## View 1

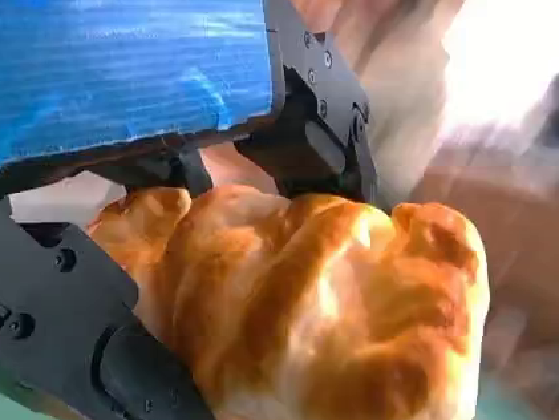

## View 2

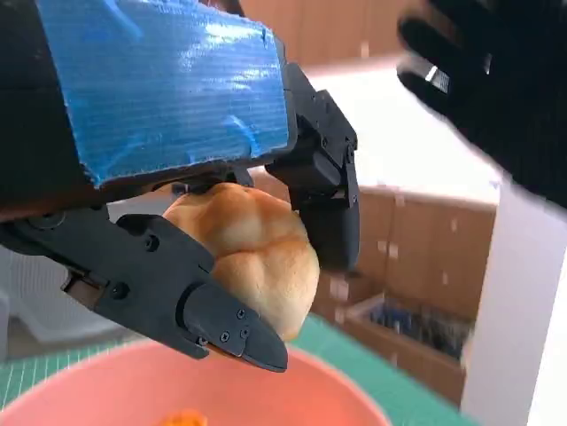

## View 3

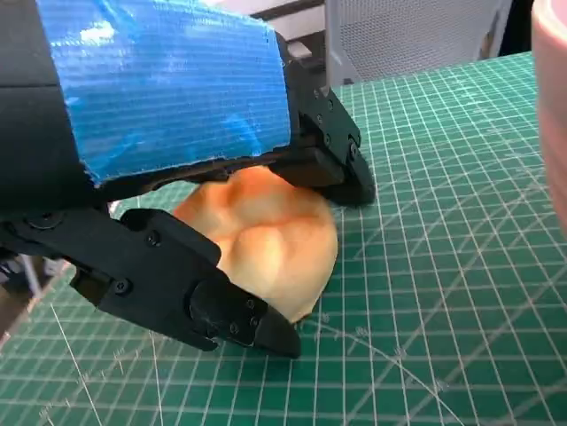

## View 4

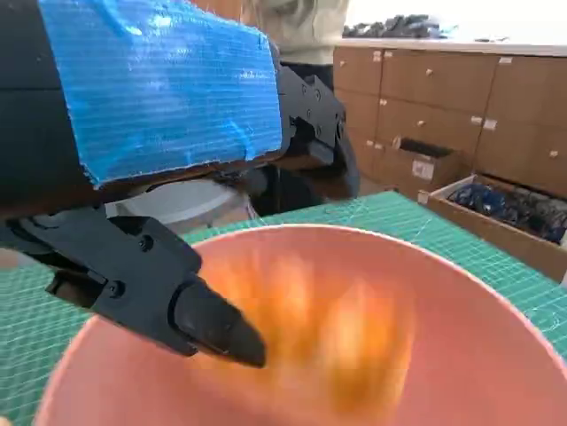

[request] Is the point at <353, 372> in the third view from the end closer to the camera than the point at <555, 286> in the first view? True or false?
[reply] True
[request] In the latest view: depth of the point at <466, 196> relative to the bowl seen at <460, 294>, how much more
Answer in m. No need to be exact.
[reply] 1.3 m
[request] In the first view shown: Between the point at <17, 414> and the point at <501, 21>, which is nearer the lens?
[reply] The point at <17, 414>
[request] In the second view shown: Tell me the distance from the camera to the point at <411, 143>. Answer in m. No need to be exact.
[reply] 2.0 m
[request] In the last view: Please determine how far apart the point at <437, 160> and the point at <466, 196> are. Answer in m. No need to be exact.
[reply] 0.2 m
